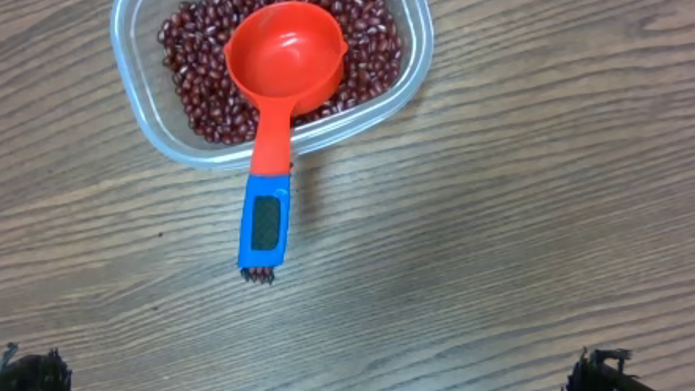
Query: Give me the direct distance from the red scoop at [286, 57] to the spot at [512, 227]. [centimetres] Just the number.
Result: 17.8
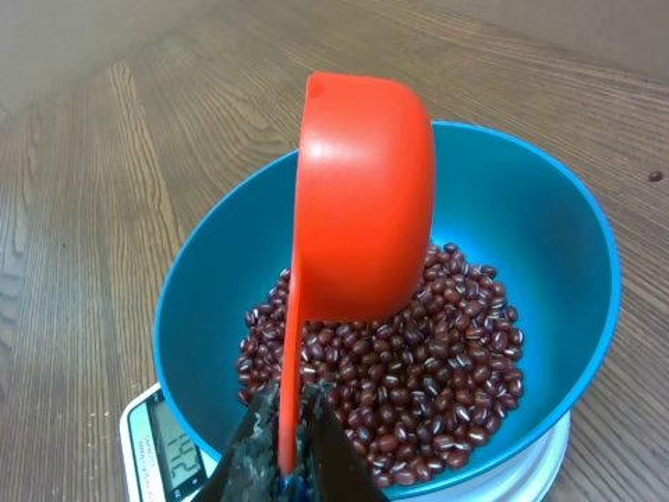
Query: Give me the direct distance from the red scoop at [364, 197] to the blue bowl at [556, 237]. [centimetres] Just the number.
Result: 11.4
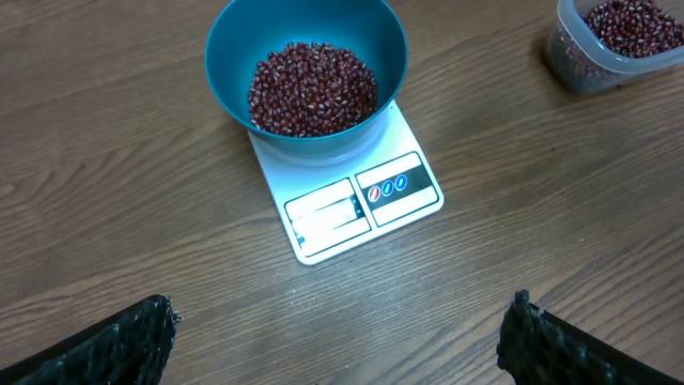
Query: Give me the direct distance from the spot at [30, 35] to the spot at [426, 285]. [centimetres] Just the number.
Result: 53.3
